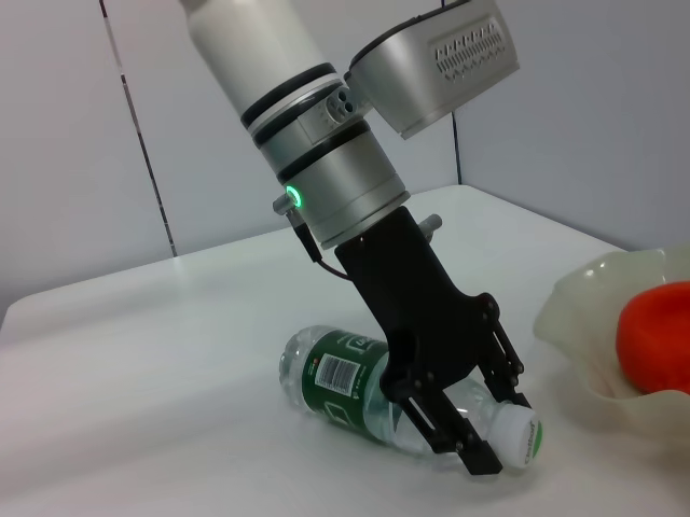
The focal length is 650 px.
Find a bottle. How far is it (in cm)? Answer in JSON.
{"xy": [331, 366], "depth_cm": 42.7}
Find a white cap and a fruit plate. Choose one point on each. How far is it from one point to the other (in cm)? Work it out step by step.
White cap: pixel (513, 438), depth ~ 35.2 cm
Fruit plate: pixel (578, 317), depth ~ 45.0 cm
Offset across the image ~ 8.9 cm
Depth offset = 45.0 - 35.2 = 9.8 cm
Distance = sqrt(offset across the image**2 + depth offset**2) = sqrt(8.9**2 + 9.8**2) = 13.2 cm
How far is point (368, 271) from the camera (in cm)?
33.2
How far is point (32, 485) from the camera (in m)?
0.44
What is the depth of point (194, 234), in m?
0.84
